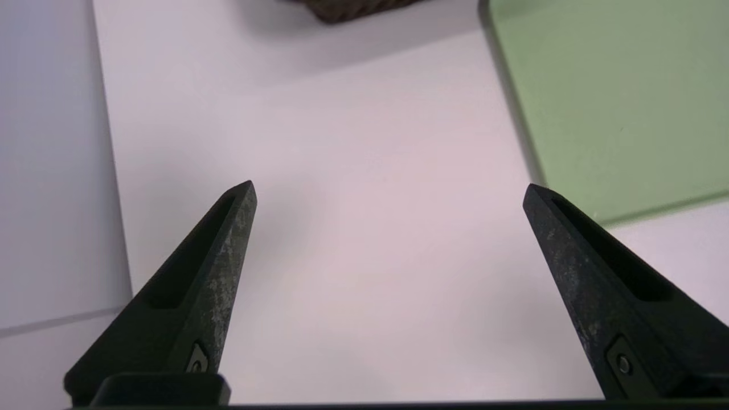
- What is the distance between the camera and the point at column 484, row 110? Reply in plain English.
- Depth: 36.3 cm.
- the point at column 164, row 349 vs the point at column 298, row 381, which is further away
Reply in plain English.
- That would be the point at column 298, row 381.
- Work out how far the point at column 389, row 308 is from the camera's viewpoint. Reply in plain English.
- It's 34.6 cm away.
